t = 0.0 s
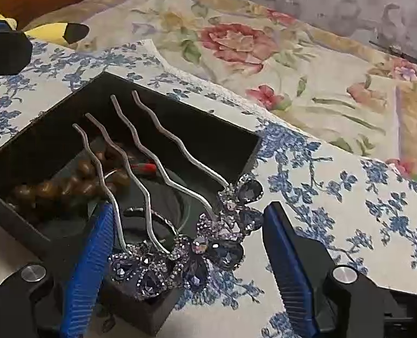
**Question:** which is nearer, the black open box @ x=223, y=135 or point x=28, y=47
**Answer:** point x=28, y=47

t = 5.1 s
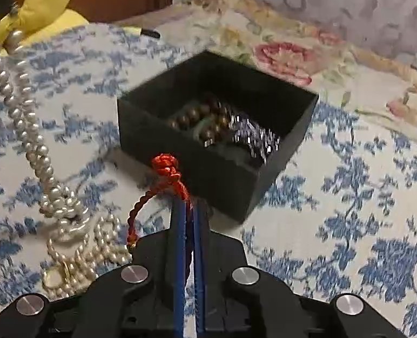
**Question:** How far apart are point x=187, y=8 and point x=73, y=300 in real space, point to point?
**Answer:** about 1373 mm

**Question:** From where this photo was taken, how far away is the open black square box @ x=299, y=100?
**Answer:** about 296 mm

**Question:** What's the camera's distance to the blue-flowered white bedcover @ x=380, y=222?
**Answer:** about 261 mm

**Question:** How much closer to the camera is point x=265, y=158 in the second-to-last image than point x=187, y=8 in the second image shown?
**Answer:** 981 mm

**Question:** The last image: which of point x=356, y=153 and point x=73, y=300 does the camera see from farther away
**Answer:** point x=356, y=153

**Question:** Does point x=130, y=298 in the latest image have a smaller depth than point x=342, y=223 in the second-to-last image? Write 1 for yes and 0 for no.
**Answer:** 1

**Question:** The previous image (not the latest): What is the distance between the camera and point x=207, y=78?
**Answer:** about 838 mm

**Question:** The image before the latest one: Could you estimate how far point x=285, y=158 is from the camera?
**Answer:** about 280 mm

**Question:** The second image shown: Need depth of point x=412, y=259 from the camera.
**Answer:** about 233 mm

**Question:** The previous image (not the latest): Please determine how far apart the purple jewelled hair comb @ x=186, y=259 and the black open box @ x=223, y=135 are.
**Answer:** about 118 mm

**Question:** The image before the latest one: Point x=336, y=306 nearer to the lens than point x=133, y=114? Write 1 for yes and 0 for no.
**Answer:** 1

